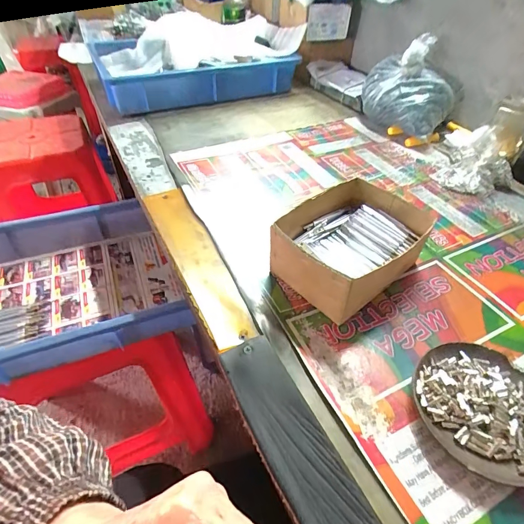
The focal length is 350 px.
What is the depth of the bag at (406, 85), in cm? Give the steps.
Edge pixels: (370, 121), (447, 72)
Actual span ≈ 16.8 cm
Span in the image = √((447 − 370)² + (121 − 72)²) = 91 px
Depth = focal length × actual span ÷ span in the image = 350 × 16.8 ÷ 91 = 64.6 cm
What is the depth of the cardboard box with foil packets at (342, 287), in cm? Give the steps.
Edge pixels: (292, 289), (402, 198)
Actual span ≈ 16.3 cm
Span in the image = √((402 − 292)² + (289 − 198)²) = 143 px
Depth = focal length × actual span ÷ span in the image = 350 × 16.3 ÷ 143 = 39.9 cm
